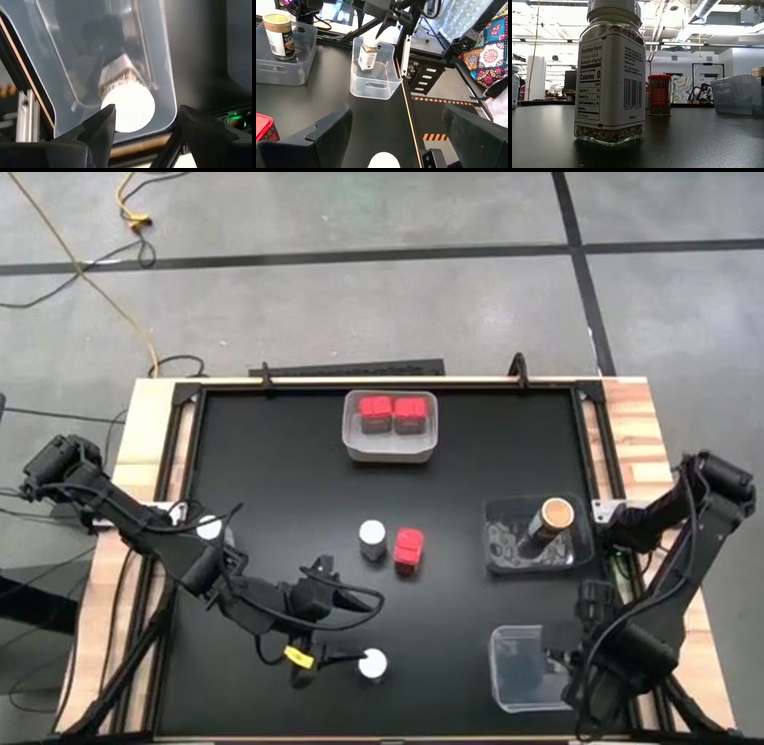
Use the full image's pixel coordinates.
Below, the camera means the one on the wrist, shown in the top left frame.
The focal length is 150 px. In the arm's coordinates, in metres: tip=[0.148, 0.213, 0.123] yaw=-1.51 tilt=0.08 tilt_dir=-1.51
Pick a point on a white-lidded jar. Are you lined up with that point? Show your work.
White-lidded jar: at (125, 101)
Spot straight below the gripper: (140, 89)
Offset right in the picture: about -0.015 m
Offset up in the picture: about -0.009 m
Picture right, in the arm's axes = (cos(yaw), sin(yaw)) = (cos(-1.51), sin(-1.51)) = (0.061, -0.998)
Picture up, in the arm's axes = (-sin(yaw), cos(yaw)) = (0.998, 0.061)
Move = offset right * picture right + offset up * picture up = -0.015 * (0.061, -0.998) + (-0.009) * (0.998, 0.061) = (-0.010, 0.014) m
Goal = tip + move = (0.148, 0.213) + (-0.010, 0.014) = (0.138, 0.227) m
Distance to move = sqrt((-0.010)^2 + 0.014^2) = 0.017 m
Lined up (within 0.02 m)? 0.017 < 0.02, so yes
